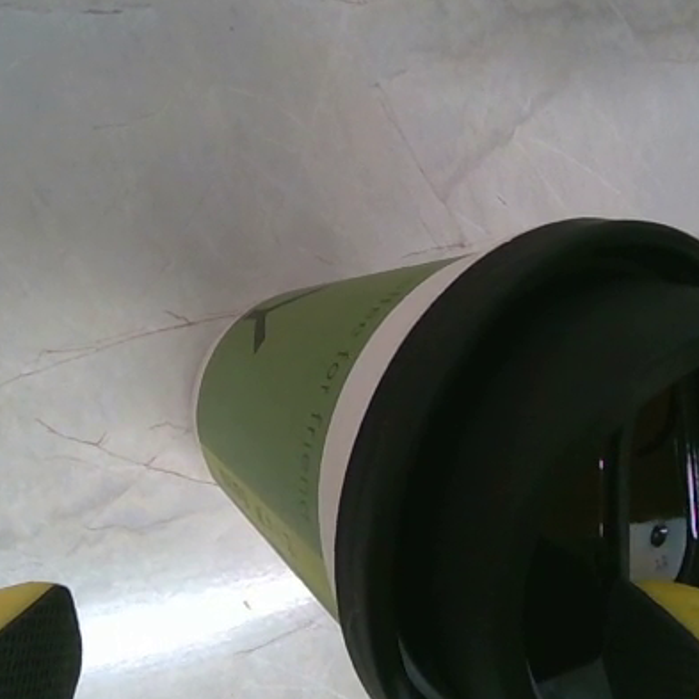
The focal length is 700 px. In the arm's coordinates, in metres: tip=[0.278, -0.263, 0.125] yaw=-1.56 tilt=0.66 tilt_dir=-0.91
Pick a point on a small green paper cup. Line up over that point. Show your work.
Small green paper cup: pixel (290, 415)
Where the gripper would land: (340, 618)
Gap right in the picture: about 0.008 m (measured in the arm's xy plane; from this camera angle, the point appears left of the landing spot)
Gap up in the picture: about 0.023 m
Picture right, in the arm's axes = (cos(yaw), sin(yaw)) = (cos(-1.56), sin(-1.56)) = (0.011, -1.000)
Picture up, in the arm's axes = (-sin(yaw), cos(yaw)) = (1.000, 0.011)
Move = gap right * picture right + gap up * picture up = 0.008 * (0.011, -1.000) + 0.023 * (1.000, 0.011) = (0.023, -0.008) m
Goal = tip + move = (0.278, -0.263) + (0.023, -0.008) = (0.301, -0.271) m
Length of the move = sqrt(0.023^2 + (-0.008)^2) = 0.024 m
Lined up already (within 0.02 m)? 0.024 >= 0.02, so no
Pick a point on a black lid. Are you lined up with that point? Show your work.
Black lid: pixel (525, 459)
Where the gripper would land: (340, 618)
Gap right in the picture: about 0.013 m
Gap up in the picture: about 0.024 m
Picture right, in the arm's axes = (cos(yaw), sin(yaw)) = (cos(-1.56), sin(-1.56)) = (0.011, -1.000)
Picture up, in the arm's axes = (-sin(yaw), cos(yaw)) = (1.000, 0.011)
Move = gap right * picture right + gap up * picture up = 0.013 * (0.011, -1.000) + 0.024 * (1.000, 0.011) = (0.024, -0.013) m
Goal = tip + move = (0.278, -0.263) + (0.024, -0.013) = (0.302, -0.276) m
Length of the move = sqrt(0.024^2 + (-0.013)^2) = 0.027 m
Lined up (within 0.02 m)? 0.027 >= 0.02, so no
